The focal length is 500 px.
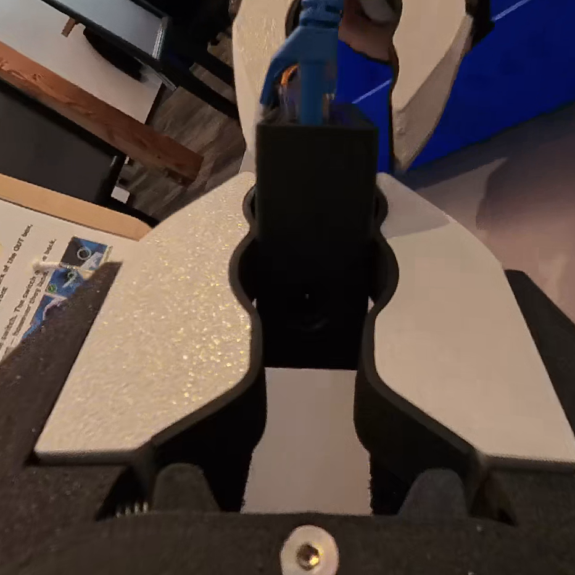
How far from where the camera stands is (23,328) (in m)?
0.425

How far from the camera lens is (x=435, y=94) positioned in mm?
153

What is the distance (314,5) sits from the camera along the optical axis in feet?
0.246

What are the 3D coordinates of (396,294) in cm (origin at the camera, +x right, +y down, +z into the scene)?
(2.0, 0.0, 8.8)

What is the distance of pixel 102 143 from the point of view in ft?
3.438

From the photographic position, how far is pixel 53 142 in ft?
3.163

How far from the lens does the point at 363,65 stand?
51.0cm

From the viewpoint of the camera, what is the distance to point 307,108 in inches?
3.24

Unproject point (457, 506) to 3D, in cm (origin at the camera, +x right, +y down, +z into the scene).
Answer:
(2.0, 2.4, 6.1)

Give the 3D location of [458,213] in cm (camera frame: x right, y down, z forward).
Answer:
(13.4, -6.1, 37.2)

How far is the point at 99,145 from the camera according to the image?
103.8 centimetres

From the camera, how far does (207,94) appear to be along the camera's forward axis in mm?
2060
